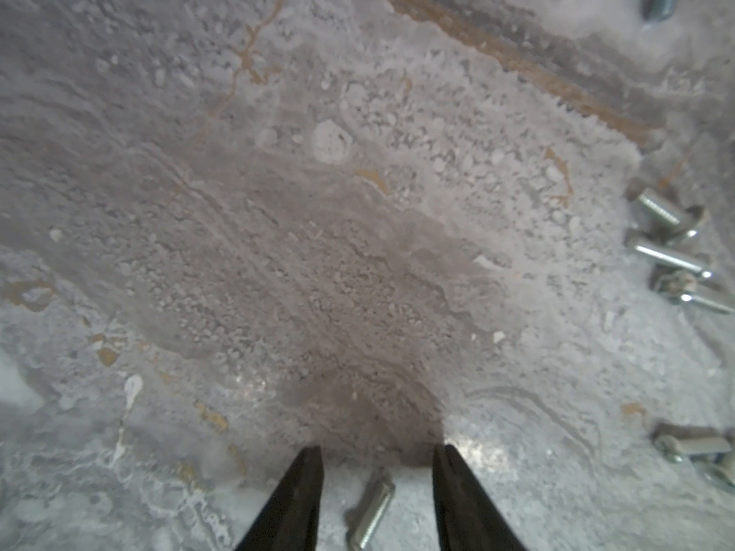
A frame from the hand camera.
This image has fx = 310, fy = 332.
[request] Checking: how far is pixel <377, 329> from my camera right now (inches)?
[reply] Maybe 3.5 inches.
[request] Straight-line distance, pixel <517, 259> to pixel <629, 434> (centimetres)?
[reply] It's about 6.8 centimetres.
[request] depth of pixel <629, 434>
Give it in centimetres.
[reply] 9.6 centimetres or so.
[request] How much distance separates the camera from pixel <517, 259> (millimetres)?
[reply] Approximately 87 millimetres.
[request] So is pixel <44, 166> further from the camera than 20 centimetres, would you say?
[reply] nope
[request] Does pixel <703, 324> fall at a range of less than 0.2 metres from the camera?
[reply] yep
